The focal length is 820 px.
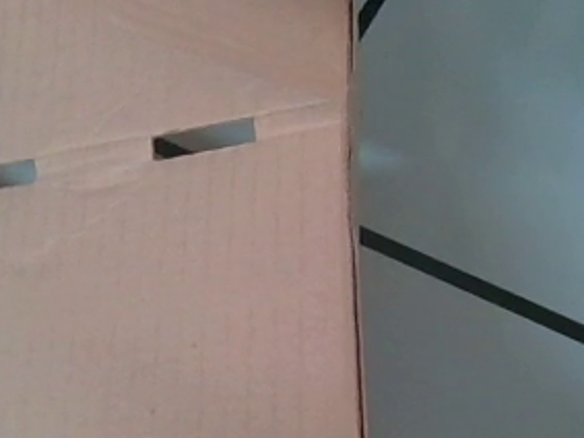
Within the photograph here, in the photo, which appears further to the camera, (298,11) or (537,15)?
(537,15)

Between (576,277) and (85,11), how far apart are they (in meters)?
0.11

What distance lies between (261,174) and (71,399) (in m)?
0.05

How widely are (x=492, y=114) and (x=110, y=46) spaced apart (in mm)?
83

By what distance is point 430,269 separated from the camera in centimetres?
16.9

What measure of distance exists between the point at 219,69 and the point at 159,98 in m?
0.01

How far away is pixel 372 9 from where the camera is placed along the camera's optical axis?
0.20m

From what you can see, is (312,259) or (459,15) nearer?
(312,259)

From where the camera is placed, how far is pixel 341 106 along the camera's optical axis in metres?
0.15

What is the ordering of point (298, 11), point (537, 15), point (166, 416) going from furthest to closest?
point (537, 15) → point (298, 11) → point (166, 416)

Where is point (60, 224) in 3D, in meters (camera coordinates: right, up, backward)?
(-0.043, -0.001, -0.157)

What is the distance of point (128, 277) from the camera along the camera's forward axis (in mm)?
149

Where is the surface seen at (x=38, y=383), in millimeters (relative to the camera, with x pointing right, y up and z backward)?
(-45, -29, -144)

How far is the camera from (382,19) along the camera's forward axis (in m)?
0.20

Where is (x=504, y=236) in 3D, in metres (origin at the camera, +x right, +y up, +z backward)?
(0.045, -0.004, -0.171)

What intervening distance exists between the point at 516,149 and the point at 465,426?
0.211 feet

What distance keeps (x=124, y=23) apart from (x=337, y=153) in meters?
0.05

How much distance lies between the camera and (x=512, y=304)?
0.538 feet

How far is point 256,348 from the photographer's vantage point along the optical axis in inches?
5.45

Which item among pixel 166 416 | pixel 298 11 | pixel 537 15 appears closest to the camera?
pixel 166 416

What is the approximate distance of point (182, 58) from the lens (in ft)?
0.55

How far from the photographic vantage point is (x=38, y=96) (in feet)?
0.56

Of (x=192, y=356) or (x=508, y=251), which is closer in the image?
(x=192, y=356)
